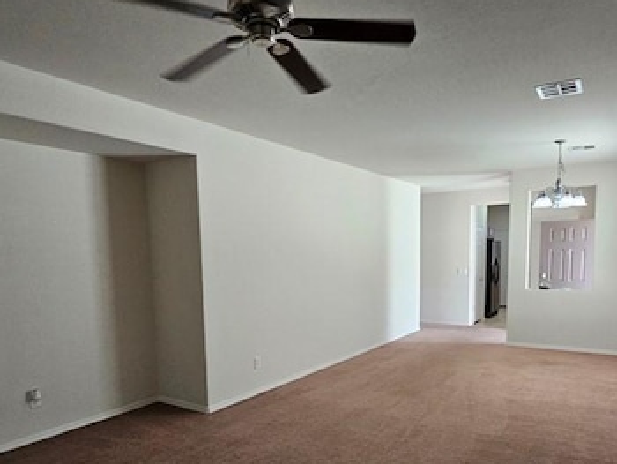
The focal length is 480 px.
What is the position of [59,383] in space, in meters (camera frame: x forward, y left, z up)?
(3.92, 2.02, -1.26)

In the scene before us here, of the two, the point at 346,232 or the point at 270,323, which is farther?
the point at 346,232

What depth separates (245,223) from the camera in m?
4.75

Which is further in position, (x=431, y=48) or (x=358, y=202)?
(x=358, y=202)

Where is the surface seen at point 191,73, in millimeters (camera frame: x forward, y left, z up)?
(2526, 554, 738)

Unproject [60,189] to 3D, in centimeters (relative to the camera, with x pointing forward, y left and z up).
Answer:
(408, 196, 29)

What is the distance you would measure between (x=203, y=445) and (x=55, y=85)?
2649 mm

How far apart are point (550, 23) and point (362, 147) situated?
9.54 feet

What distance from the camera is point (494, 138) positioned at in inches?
190

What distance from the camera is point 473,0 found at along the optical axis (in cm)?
227

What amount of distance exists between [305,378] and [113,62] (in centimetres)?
363

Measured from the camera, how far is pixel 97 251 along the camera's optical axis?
4.30 meters

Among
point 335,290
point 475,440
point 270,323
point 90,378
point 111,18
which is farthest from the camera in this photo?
point 335,290

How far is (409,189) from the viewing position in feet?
26.4

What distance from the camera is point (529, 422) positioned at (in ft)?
12.1

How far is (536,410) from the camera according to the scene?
157 inches

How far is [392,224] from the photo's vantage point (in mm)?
7490

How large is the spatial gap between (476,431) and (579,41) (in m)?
2.73

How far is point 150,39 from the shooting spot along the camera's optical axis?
276 centimetres

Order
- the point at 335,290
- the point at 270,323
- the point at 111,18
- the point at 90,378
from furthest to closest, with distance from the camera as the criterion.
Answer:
the point at 335,290
the point at 270,323
the point at 90,378
the point at 111,18

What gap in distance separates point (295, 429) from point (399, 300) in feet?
14.0

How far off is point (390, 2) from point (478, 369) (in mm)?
4440
